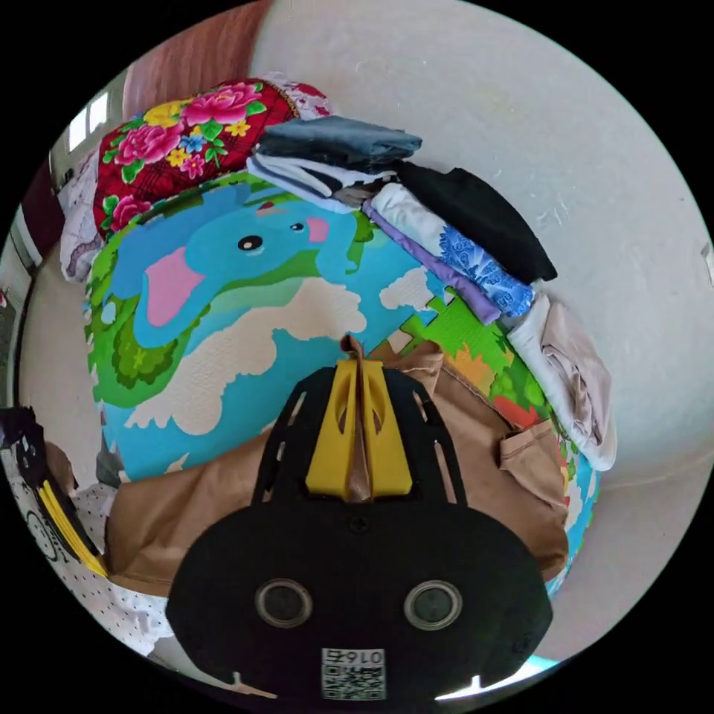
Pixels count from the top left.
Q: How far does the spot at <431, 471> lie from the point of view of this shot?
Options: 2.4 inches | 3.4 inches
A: 2.4 inches
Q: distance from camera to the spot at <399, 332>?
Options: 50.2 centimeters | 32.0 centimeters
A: 32.0 centimeters
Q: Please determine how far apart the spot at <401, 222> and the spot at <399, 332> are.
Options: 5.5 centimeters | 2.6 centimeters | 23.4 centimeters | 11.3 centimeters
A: 23.4 centimeters
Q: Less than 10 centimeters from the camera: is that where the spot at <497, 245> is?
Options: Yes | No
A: No
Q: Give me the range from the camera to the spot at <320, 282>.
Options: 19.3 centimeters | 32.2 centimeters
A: 32.2 centimeters
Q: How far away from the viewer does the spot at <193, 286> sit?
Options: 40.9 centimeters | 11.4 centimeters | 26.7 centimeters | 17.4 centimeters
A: 26.7 centimeters
